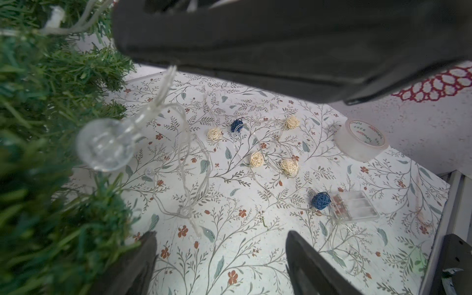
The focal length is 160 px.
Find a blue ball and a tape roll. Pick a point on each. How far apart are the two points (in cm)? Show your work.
Blue ball: at (322, 200), depth: about 29.3 cm
Tape roll: at (353, 141), depth: about 38.1 cm
Gap in the image plane: about 15.9 cm
Depth gap = 38.1 - 29.3 = 8.8 cm
Distance = sqrt(gap in the image plane^2 + depth gap^2) = sqrt(15.9^2 + 8.8^2) = 18.2 cm
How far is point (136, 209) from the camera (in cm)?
27.6
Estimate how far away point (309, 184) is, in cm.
33.9
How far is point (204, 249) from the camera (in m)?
0.252
